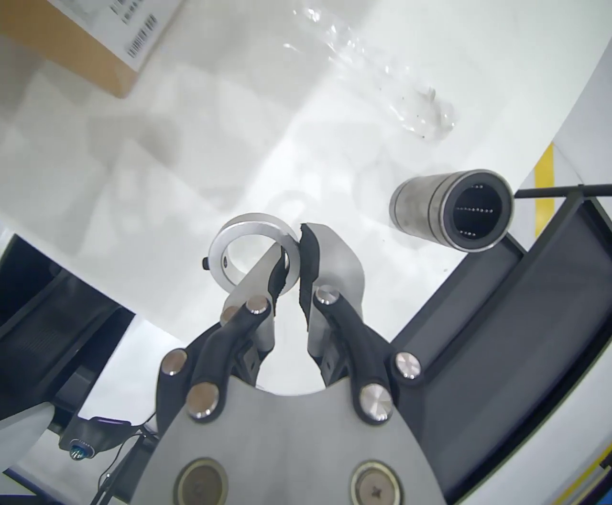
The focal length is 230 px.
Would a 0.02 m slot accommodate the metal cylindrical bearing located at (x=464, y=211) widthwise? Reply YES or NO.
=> NO.
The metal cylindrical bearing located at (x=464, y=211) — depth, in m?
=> It's roughly 0.158 m from the lens.
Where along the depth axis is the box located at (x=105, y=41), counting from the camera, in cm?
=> The depth is 13.3 cm.
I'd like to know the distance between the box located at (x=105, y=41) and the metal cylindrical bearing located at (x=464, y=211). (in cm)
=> Approximately 26.8 cm.
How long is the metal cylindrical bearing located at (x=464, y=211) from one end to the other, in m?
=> It measures roughly 0.083 m.
